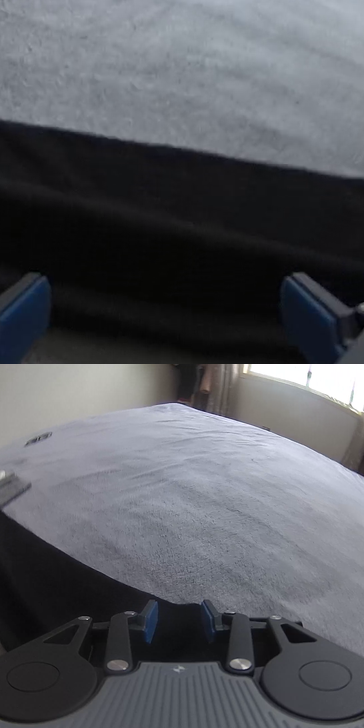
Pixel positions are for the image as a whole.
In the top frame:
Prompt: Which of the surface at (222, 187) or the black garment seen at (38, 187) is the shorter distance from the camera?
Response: black garment seen at (38, 187)

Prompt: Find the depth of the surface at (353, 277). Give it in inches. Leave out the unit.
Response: 8.6

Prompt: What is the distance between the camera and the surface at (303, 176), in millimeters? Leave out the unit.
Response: 275

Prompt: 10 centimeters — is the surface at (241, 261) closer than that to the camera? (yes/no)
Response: no

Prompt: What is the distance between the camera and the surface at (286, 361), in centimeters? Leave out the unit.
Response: 18.9

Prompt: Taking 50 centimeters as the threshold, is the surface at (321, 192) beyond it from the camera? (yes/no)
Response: no

